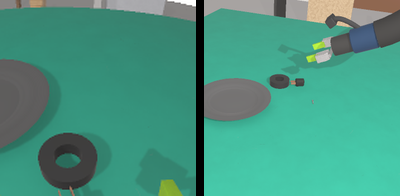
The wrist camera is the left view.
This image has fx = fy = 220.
In the depth comparison of the spot at pixel (x=68, y=157) and the spot at pixel (x=122, y=84), the closer one is the spot at pixel (x=68, y=157).
From the viewpoint of this photo, the spot at pixel (x=181, y=42) is 544 mm away.
The spot at pixel (x=70, y=113) and the spot at pixel (x=177, y=81) sit about 218 mm from each other.
